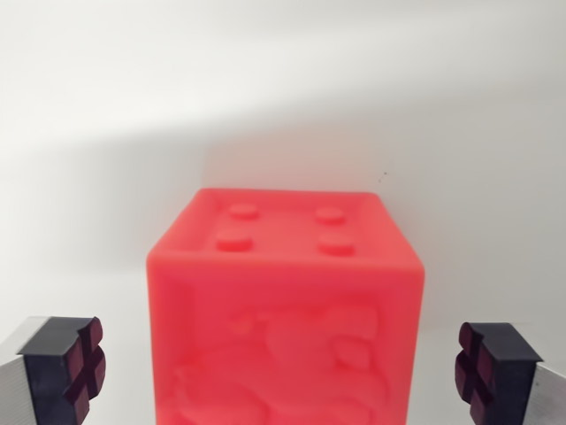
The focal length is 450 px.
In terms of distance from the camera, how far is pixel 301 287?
0.090 metres

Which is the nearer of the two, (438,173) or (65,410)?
(65,410)

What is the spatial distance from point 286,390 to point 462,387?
0.042 meters

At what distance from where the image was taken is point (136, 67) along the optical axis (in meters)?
0.125

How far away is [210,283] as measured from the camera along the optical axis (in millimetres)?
89

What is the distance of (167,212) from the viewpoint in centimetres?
13.7

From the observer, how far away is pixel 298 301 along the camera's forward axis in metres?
0.091

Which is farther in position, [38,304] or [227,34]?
[38,304]

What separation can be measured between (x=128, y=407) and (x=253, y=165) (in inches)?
3.86

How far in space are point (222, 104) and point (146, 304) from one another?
6.9 cm

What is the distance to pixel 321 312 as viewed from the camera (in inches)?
3.63

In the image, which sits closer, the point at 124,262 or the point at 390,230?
the point at 390,230

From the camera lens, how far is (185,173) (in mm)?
134

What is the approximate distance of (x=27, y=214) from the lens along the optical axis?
138 mm

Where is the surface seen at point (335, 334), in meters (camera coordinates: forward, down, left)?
(0.093, 0.025, -0.009)

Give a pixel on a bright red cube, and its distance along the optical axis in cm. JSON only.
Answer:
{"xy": [285, 311], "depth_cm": 9.2}

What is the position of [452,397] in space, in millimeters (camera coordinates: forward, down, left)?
(157, 64, -56)

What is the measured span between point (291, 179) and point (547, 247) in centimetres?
8.2
